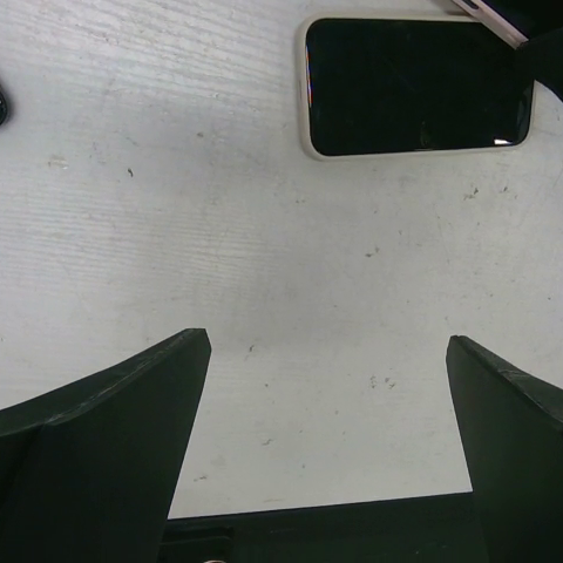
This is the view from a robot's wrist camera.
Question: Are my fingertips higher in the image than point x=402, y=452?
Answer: Yes.

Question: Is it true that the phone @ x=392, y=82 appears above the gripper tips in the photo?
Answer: Yes.

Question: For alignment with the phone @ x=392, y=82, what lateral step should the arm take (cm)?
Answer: Right by 3.1 centimeters.

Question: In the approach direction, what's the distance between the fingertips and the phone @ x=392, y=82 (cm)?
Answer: 17.1 centimeters.

